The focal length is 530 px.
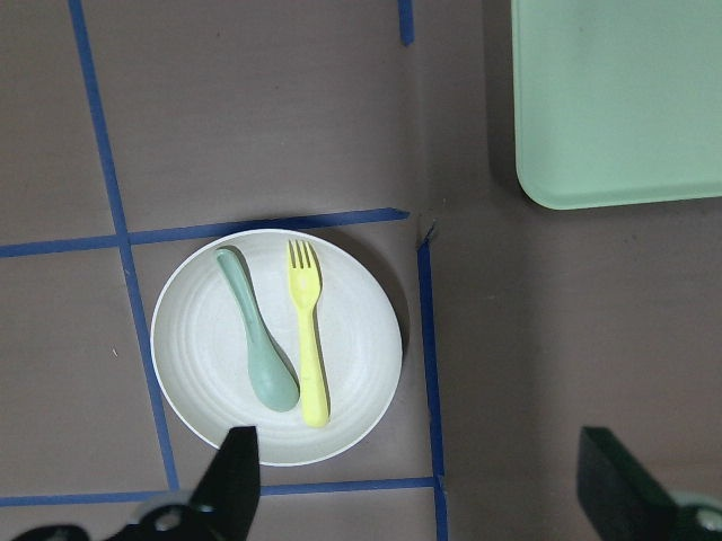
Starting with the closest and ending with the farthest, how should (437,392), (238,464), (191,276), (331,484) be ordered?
(238,464) → (191,276) → (437,392) → (331,484)

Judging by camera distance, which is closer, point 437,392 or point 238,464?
point 238,464

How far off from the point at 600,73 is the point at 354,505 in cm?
41.2

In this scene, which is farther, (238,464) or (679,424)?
(679,424)

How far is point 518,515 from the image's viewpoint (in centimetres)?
47.1

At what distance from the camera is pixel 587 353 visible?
1.413 feet

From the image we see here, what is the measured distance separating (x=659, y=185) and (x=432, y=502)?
0.326 meters

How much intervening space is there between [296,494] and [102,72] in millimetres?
389

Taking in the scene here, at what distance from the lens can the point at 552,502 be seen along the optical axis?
466 millimetres

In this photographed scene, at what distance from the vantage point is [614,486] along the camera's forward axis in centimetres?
11.7

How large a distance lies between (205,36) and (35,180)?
18.2cm

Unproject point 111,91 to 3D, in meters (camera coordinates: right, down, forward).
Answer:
(-0.198, -0.136, 0.401)

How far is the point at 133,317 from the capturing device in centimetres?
44.9

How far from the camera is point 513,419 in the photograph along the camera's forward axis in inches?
17.69

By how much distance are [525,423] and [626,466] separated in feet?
1.154

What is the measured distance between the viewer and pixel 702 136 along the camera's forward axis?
384mm

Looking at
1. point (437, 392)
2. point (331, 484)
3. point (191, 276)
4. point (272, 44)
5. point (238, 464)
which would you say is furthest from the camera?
point (331, 484)

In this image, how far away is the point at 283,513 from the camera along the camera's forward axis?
48.7cm

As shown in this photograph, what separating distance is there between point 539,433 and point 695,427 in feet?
0.421

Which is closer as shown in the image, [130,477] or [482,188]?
[482,188]

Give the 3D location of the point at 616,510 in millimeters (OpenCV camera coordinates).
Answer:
(54, 53, 116)

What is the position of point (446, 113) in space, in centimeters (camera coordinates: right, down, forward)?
(5.6, -11.7, 39.2)

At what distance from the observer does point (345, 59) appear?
387mm
